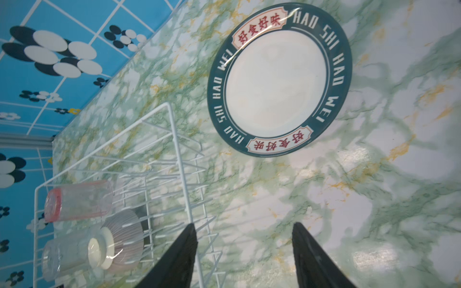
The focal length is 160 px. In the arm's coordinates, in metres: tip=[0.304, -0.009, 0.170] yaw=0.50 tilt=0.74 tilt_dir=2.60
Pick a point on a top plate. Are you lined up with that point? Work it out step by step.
Top plate: at (279, 81)
Where the gripper would land if lowered vertically: (287, 191)
Offset right in the image: about -0.002 m
Offset up in the image: about 0.155 m
Image right, in the arm's axes = (cos(yaw), sin(yaw)) = (cos(0.50), sin(0.50)) = (0.878, 0.479)
Image up, in the arm's axes = (-sin(yaw), cos(yaw)) = (-0.479, 0.878)
Move = offset right * image right + offset up * image up = -0.002 * (0.878, 0.479) + 0.155 * (-0.479, 0.878) = (-0.076, 0.135) m
New position = tip + move = (0.304, -0.009) + (-0.076, 0.135) = (0.228, 0.126) m
Length of the move = sqrt((-0.076)^2 + 0.135^2) = 0.155 m
Lined up (within 0.02 m)? 0.155 >= 0.02, so no
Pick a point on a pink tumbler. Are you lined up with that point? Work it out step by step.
Pink tumbler: at (74, 201)
Where the gripper would land if lowered vertically: (287, 191)
Offset right in the image: about -0.426 m
Offset up in the image: about -0.031 m
Image right, in the arm's axes = (cos(yaw), sin(yaw)) = (cos(0.50), sin(0.50)) = (0.878, 0.479)
Image up, in the arm's axes = (-sin(yaw), cos(yaw)) = (-0.479, 0.878)
Move = offset right * image right + offset up * image up = -0.426 * (0.878, 0.479) + (-0.031) * (-0.479, 0.878) = (-0.359, -0.231) m
New position = tip + move = (0.304, -0.009) + (-0.359, -0.231) = (-0.055, -0.240) m
Length of the move = sqrt((-0.359)^2 + (-0.231)^2) = 0.427 m
Lined up (within 0.02 m)? 0.427 >= 0.02, so no
